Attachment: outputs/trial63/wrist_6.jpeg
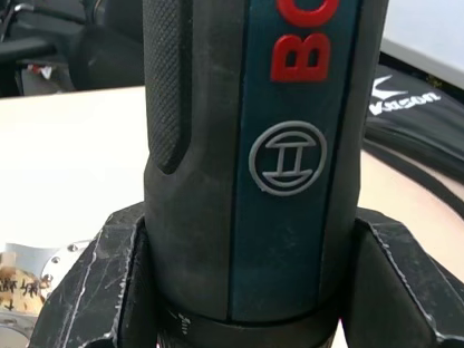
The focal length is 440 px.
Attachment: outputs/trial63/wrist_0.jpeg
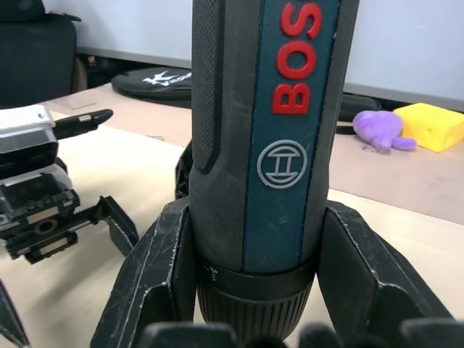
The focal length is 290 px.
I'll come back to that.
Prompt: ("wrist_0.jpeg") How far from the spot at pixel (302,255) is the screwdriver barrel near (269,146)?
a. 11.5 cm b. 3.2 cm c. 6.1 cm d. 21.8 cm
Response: b

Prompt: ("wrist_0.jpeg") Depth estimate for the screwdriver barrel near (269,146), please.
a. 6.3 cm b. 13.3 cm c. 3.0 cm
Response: a

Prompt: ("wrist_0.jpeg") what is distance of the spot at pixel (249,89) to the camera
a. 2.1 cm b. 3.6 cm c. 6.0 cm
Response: c

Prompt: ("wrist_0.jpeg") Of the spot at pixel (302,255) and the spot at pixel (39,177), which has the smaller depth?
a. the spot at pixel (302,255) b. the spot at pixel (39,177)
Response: a

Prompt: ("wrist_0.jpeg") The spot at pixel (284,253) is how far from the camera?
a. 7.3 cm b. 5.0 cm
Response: a

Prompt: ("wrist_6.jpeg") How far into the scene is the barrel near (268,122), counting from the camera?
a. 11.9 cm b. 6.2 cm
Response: b

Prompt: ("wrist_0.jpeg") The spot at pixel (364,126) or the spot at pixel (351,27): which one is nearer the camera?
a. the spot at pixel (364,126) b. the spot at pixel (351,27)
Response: b

